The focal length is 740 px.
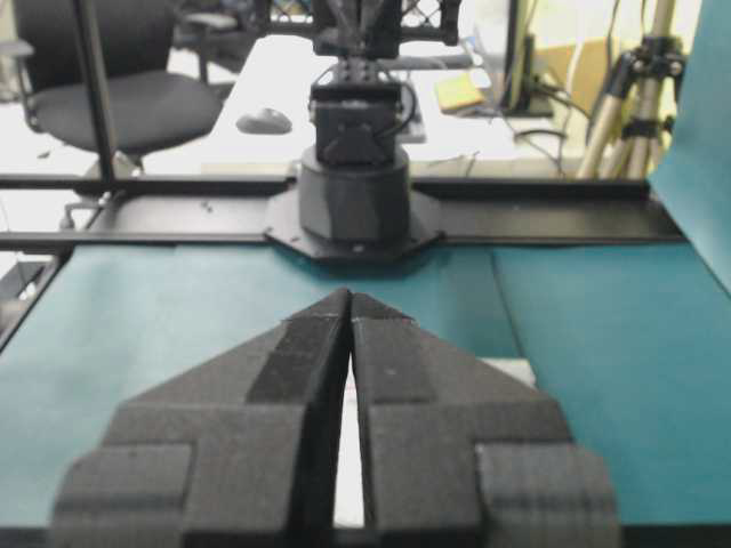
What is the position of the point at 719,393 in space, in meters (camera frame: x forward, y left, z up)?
(0.596, -0.288, -0.087)

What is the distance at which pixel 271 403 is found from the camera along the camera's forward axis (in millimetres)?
90

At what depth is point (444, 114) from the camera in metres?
1.324

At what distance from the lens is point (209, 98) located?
82.13 inches

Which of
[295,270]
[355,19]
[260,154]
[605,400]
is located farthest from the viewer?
[260,154]

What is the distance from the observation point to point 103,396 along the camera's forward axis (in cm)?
59.1

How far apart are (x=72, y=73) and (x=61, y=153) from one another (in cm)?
23.3

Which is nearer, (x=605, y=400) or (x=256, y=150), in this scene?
(x=605, y=400)

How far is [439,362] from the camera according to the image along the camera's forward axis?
0.340ft

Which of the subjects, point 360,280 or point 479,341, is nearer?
point 479,341

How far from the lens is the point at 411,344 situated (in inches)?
4.44

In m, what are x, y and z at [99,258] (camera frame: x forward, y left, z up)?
(0.784, 0.276, 0.028)

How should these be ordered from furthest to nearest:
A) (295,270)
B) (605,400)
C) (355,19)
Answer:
(295,270)
(355,19)
(605,400)

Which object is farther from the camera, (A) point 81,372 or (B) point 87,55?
(B) point 87,55

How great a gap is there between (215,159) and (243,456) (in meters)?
1.080

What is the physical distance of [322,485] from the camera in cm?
11.4

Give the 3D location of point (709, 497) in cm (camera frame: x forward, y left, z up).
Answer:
(50.2, -23.7, -14.4)

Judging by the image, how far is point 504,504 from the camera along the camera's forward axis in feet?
0.253

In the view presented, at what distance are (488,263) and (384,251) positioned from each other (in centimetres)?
11.0

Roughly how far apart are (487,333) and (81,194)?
54.6 cm

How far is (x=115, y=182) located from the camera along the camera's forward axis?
913 mm

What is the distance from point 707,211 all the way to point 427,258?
298mm

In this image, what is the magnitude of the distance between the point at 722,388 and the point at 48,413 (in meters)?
0.536
